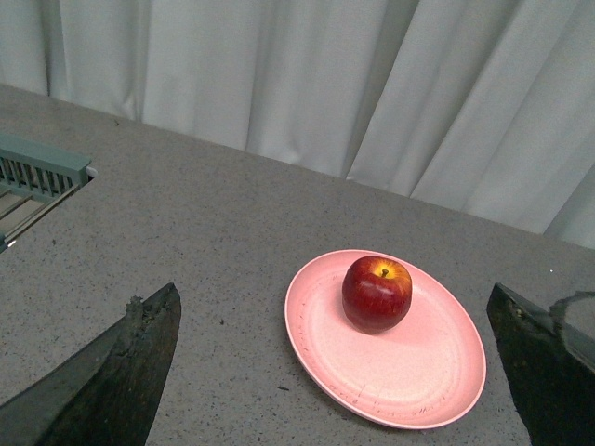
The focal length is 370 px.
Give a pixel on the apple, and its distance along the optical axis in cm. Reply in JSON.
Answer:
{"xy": [376, 292], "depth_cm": 37.7}

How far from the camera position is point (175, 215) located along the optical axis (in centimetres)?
51.9

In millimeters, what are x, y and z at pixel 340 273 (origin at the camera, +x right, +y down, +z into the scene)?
(56, 57, 473)

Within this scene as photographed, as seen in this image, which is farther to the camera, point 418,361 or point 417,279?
point 417,279

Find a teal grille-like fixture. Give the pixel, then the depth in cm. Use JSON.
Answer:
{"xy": [37, 176], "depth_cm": 57.5}

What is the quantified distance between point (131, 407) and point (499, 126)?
0.66 m

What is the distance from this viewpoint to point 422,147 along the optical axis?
65.7cm

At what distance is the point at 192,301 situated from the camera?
1.342 feet

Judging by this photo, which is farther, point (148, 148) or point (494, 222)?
point (494, 222)

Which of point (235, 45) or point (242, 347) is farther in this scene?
point (235, 45)

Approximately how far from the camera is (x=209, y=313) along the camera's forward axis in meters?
0.40

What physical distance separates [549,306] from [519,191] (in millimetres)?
220

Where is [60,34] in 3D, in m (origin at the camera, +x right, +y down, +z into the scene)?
(-0.418, -0.343, 0.650)

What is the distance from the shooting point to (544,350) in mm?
78

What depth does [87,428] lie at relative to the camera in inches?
2.47

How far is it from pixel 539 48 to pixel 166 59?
58.3 centimetres

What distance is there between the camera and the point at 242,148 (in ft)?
2.32

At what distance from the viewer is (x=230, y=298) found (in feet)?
1.39

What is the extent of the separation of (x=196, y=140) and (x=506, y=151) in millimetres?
553
